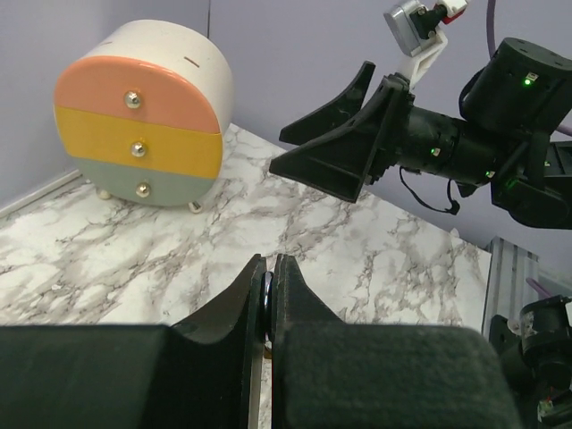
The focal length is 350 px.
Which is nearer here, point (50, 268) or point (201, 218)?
point (50, 268)

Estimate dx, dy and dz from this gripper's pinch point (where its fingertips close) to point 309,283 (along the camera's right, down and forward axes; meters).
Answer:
(0.040, 0.084, 0.409)

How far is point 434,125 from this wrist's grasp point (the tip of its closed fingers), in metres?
0.23

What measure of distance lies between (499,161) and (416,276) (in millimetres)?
345

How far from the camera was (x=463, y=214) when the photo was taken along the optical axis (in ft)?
2.39

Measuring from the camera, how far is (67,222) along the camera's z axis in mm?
543

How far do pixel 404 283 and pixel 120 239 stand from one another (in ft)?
1.54

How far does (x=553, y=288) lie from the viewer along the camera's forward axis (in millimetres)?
660

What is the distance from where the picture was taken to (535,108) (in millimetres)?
270

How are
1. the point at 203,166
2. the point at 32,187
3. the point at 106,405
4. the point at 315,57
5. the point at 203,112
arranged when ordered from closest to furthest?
the point at 106,405 < the point at 203,112 < the point at 203,166 < the point at 32,187 < the point at 315,57

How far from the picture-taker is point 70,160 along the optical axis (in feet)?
2.01

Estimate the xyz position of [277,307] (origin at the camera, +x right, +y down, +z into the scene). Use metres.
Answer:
(-0.003, 0.023, 0.091)

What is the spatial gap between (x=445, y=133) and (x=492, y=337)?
1.311 ft

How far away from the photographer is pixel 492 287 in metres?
0.63

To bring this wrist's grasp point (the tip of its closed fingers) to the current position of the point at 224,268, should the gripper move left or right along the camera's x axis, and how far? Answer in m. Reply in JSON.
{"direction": "left", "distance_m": 0.093}

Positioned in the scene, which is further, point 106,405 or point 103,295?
point 103,295

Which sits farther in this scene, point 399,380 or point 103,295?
point 103,295

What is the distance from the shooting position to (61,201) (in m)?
0.57

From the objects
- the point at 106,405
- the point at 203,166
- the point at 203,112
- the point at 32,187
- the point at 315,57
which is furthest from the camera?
the point at 315,57

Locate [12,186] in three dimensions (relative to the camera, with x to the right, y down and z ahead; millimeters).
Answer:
(-436, -52, 545)

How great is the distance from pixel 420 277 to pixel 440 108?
1.018ft

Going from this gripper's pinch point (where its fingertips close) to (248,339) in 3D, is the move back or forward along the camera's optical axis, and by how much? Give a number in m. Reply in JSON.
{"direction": "back", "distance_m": 0.080}

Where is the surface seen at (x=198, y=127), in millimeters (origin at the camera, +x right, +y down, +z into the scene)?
(-124, -126, 479)

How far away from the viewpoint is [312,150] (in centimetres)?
28.8

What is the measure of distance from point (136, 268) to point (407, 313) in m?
0.42

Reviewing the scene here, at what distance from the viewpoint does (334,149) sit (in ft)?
0.94
